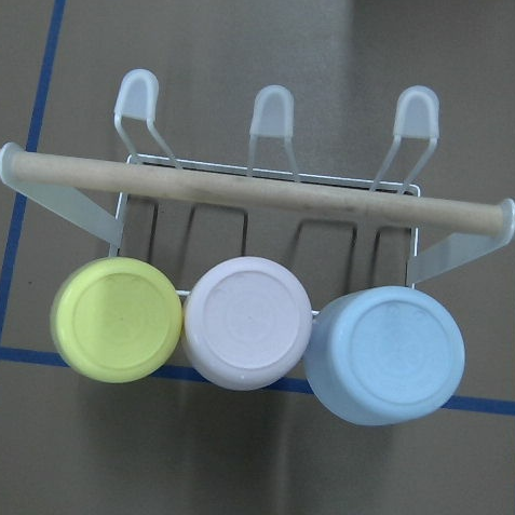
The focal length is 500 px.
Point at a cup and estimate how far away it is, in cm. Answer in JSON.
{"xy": [384, 357], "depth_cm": 21.4}
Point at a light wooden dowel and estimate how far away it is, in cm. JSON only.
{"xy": [86, 174], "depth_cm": 22.3}
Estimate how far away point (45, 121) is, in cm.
42.0
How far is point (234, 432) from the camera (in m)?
0.366
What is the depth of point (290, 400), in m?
0.368
